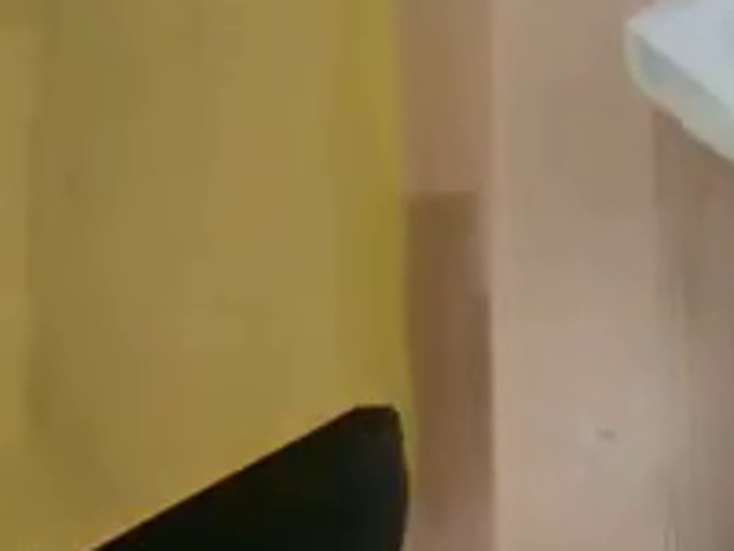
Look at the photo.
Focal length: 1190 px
Operator: In this photo, does the spot at pixel (x=475, y=203) lie less than 210 mm from the point the shot was taken from?
(A) No
(B) Yes
Robot: A
Operator: In this photo, does the spot at pixel (x=636, y=108) lie less than 600 mm from the point the shot was taken from?
(A) Yes
(B) No
Robot: A
Operator: In this photo, does the spot at pixel (x=177, y=453) lie less than 200 mm from the point the shot was taken from?
(A) No
(B) Yes
Robot: A
Operator: In this photo, does the spot at pixel (x=567, y=152) lie less than 200 mm from the point the shot was taken from?
(A) No
(B) Yes
Robot: A
